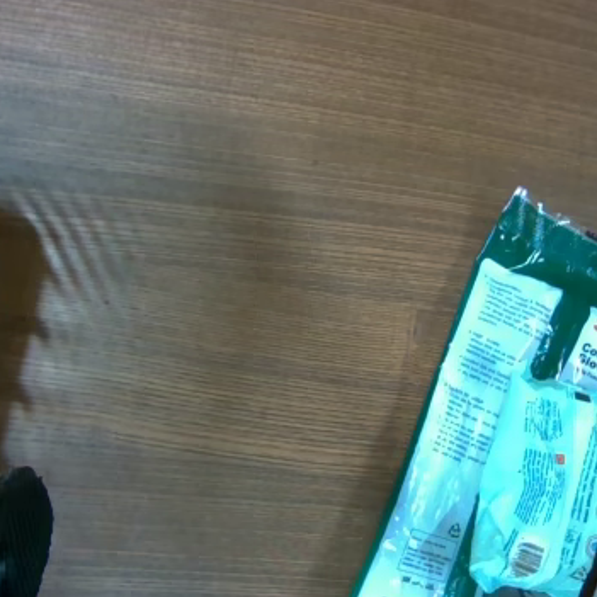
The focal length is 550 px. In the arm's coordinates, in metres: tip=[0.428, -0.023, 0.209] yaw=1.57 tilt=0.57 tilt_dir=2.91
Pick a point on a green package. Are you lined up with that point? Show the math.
Green package: at (568, 307)
Spot straight below the gripper: (305, 400)
Offset right in the picture ≈ 0.153 m
Offset up in the picture ≈ 0.054 m
Picture right, in the arm's axes = (cos(yaw), sin(yaw)) = (cos(1.57), sin(1.57)) = (0.001, 1.000)
Picture up, in the arm's axes = (-sin(yaw), cos(yaw)) = (-1.000, 0.001)
Move = offset right × picture right + offset up × picture up = 0.153 × (0.001, 1.000) + 0.054 × (-1.000, 0.001) = (-0.054, 0.153) m
Goal = tip + move = (0.428, -0.023) + (-0.054, 0.153) = (0.374, 0.130) m
Distance to move = √((-0.054)² + 0.153²) = 0.162 m
Lined up (within 0.02 m)? 0.162 ≥ 0.02, so no
